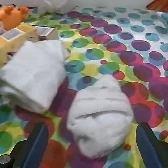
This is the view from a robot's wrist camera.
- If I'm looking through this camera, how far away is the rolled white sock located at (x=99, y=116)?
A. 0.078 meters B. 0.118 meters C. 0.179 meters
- B. 0.118 meters
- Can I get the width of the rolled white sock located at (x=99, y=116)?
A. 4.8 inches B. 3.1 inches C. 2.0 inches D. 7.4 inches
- C. 2.0 inches
